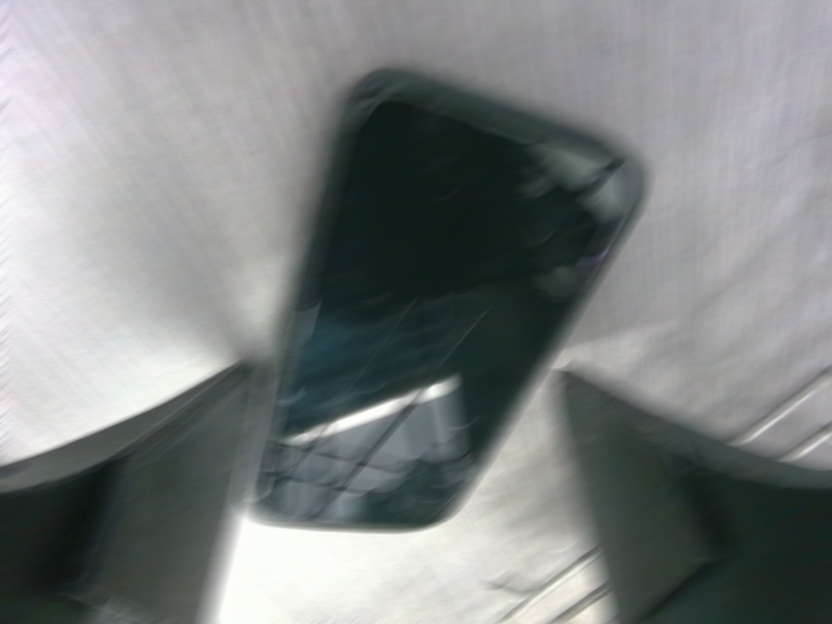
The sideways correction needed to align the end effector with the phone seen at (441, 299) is 10 mm to the right.
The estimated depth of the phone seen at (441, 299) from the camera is 132 mm.
